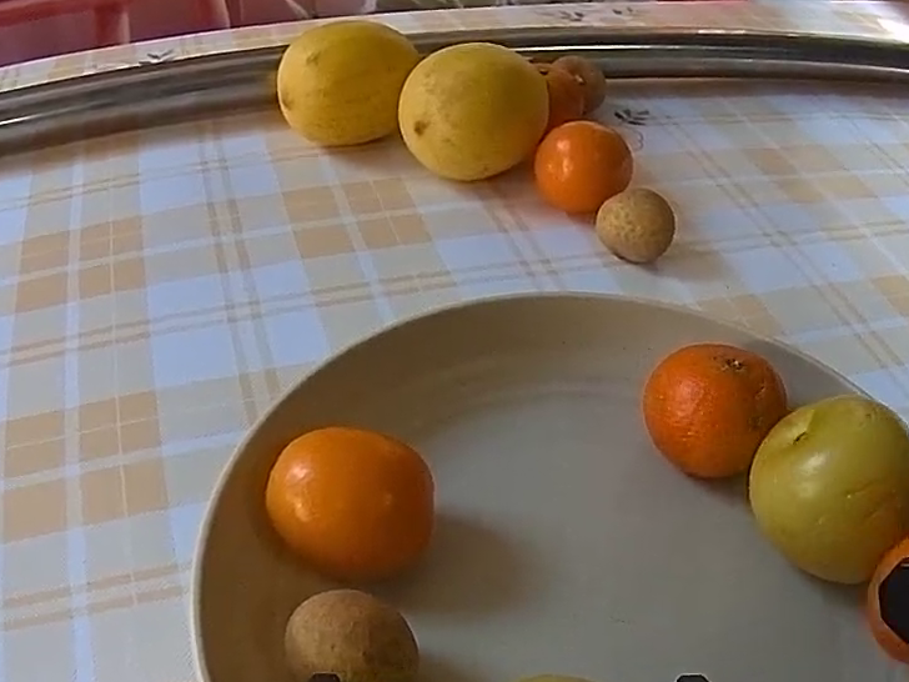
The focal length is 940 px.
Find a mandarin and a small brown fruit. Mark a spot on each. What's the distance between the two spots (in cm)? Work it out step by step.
Mandarin: pixel (713, 407), depth ≈ 24.2 cm
Small brown fruit: pixel (636, 224), depth ≈ 32.3 cm
Difference in the image plane ≈ 7.2 cm
Depth difference = 32.3 - 24.2 = 8.1 cm
Distance = sqrt(difference in the image plane^2 + depth difference^2) = sqrt(7.2^2 + 8.1^2) = 10.8 cm
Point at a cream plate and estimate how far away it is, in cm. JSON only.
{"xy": [518, 311], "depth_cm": 26.9}
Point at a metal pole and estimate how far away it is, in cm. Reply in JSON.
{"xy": [18, 124], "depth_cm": 35.9}
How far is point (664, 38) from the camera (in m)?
0.440
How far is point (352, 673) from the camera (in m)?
0.189
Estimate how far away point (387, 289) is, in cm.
31.4
